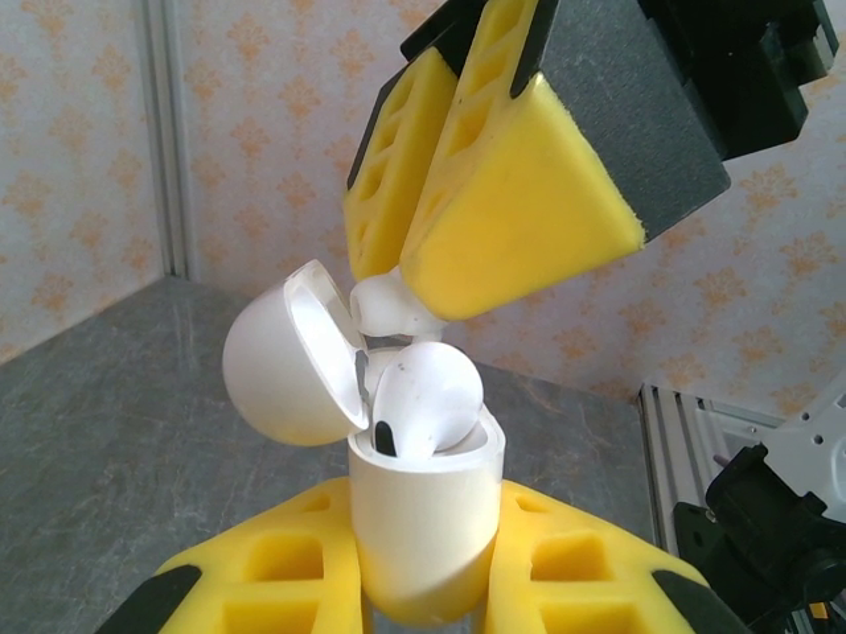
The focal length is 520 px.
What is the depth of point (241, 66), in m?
0.67
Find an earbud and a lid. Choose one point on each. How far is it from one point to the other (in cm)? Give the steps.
Earbud: pixel (430, 395), depth: about 7.8 cm
Lid: pixel (292, 346), depth: about 7.7 cm
Difference in the image plane: about 2.2 cm
Depth difference = 7.8 - 7.7 = 0.1 cm
Total distance = sqrt(difference in the image plane^2 + depth difference^2) = sqrt(2.2^2 + 0.1^2) = 2.2 cm
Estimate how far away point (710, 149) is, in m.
0.10
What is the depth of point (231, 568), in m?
0.07
